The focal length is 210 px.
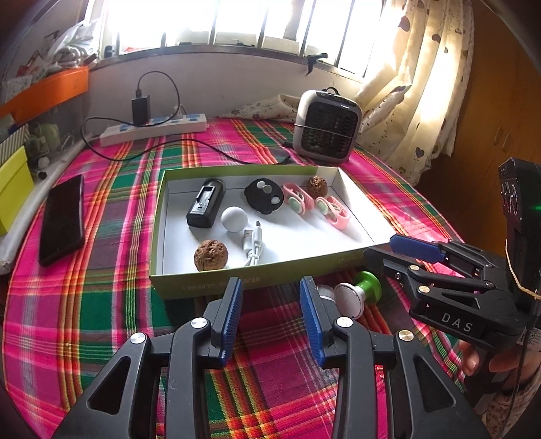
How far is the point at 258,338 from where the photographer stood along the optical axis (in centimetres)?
14.1

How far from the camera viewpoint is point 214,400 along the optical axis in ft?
0.333

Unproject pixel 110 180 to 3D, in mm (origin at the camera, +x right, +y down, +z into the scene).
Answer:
(-241, -75, 241)

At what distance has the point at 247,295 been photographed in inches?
6.53

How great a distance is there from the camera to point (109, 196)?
0.218 metres

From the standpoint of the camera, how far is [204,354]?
2.54 inches

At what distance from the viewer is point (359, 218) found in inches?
10.19

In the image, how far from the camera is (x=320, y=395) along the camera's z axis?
11.3 cm

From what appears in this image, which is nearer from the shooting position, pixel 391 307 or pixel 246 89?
pixel 391 307

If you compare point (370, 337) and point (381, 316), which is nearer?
point (370, 337)

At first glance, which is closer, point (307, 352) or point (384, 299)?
point (307, 352)

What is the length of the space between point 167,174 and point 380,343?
9.82 inches

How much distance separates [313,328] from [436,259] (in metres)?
0.146

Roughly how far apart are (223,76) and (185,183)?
17.22 inches

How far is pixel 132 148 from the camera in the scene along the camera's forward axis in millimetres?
325

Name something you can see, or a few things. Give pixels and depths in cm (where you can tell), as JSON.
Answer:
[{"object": "white cable", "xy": [253, 244]}, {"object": "green-and-white knob", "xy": [367, 287], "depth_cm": 15.9}, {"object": "black charger", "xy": [206, 202], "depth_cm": 20.4}, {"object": "power strip", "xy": [152, 130], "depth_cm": 35.7}, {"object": "curtain", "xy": [422, 84]}, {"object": "shallow green box", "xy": [209, 287], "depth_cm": 14.7}]

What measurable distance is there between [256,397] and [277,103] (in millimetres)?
618

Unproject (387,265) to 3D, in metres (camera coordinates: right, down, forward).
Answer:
(0.086, 0.026, 0.133)
